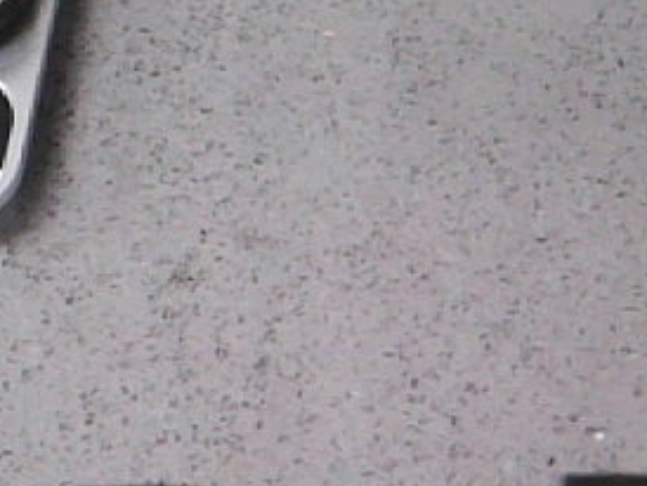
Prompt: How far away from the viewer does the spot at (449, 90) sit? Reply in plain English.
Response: Seen from the camera, the spot at (449, 90) lies at a depth of 37.2 cm.

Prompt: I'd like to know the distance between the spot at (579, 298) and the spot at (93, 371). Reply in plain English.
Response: A straight line from the spot at (579, 298) to the spot at (93, 371) would be 13.8 cm long.

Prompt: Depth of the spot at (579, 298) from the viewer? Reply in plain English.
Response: The spot at (579, 298) appears at a camera distance of 33.1 cm.

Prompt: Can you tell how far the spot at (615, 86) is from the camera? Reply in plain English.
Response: Measured from the camera, the spot at (615, 86) is 37.4 cm away.

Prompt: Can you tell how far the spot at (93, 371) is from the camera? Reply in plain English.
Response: Judging by eye, the spot at (93, 371) is 31.7 cm from the camera.

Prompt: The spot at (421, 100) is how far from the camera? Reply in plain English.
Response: From the lens, the spot at (421, 100) is about 37.0 cm away.

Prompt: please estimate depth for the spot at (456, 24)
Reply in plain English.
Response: The distance between the lens and the spot at (456, 24) is 38.7 cm.

